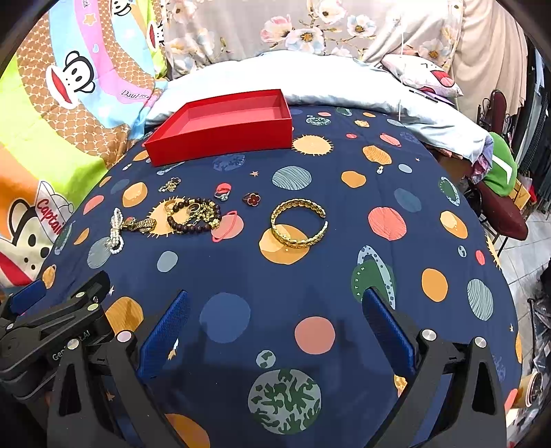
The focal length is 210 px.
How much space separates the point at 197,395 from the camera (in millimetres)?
115

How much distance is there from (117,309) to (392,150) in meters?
0.449

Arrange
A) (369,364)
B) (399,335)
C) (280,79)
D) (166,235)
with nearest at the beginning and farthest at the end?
(399,335) < (369,364) < (166,235) < (280,79)

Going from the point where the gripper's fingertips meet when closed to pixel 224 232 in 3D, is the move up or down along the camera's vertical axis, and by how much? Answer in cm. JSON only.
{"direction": "up", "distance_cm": 3.6}

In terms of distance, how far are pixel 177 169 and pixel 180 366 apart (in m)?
0.277

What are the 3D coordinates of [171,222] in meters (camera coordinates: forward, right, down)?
(0.218, -0.117, -0.011)

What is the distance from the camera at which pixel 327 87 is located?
493 mm

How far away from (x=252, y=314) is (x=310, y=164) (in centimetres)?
21.3

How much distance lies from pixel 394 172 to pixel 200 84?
0.719m

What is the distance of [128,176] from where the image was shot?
30.8 centimetres

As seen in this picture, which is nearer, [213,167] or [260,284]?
[260,284]

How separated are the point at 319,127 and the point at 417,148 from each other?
20.3 centimetres

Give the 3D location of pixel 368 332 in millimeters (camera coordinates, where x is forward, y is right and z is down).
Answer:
(141, 71, 77)

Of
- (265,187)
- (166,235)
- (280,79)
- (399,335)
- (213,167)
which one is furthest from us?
(280,79)

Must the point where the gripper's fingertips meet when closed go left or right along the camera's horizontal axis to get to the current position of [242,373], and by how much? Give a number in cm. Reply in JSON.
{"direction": "left", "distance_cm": 2.6}

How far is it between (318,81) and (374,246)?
0.613 m

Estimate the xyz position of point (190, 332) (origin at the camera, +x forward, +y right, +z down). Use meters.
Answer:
(0.148, -0.069, 0.080)

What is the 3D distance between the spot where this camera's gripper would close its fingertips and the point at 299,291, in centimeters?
4.5

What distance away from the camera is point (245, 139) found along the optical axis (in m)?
0.290

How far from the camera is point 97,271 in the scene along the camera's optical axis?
18.4 cm

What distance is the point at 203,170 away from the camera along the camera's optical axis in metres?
0.288

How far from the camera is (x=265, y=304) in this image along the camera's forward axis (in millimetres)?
163

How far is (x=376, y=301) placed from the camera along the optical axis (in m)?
0.096

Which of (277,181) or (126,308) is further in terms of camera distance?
(277,181)

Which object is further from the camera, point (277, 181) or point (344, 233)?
point (277, 181)

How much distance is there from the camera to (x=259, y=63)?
2.780 feet

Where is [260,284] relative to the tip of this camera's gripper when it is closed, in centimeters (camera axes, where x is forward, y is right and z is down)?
(4.6, -1.4, 0.7)
